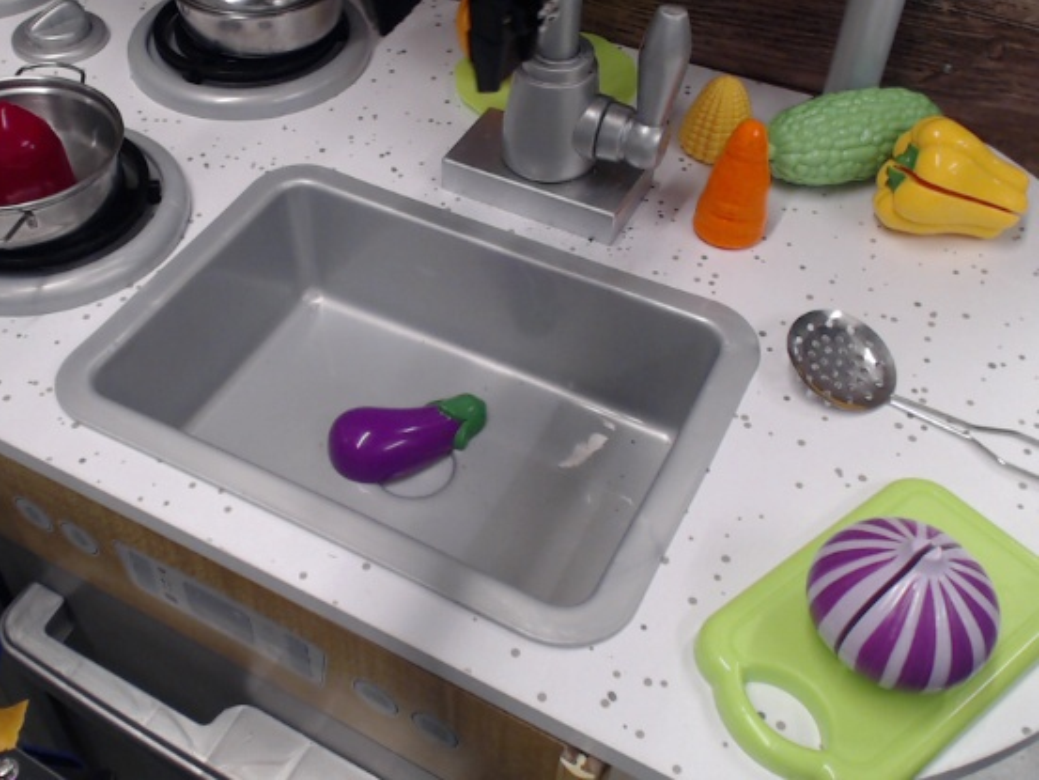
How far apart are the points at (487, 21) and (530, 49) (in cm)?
4.2
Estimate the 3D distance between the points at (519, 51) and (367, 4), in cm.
6.5
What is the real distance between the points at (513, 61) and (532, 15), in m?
0.040
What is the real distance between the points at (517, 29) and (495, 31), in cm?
1.0
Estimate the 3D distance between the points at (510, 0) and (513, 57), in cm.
4.3
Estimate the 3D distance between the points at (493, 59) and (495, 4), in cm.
2.8
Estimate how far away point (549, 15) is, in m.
0.399
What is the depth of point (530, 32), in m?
0.430
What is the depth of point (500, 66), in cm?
42.0
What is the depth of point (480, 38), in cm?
41.1
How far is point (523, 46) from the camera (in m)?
0.436
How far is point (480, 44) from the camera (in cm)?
41.5
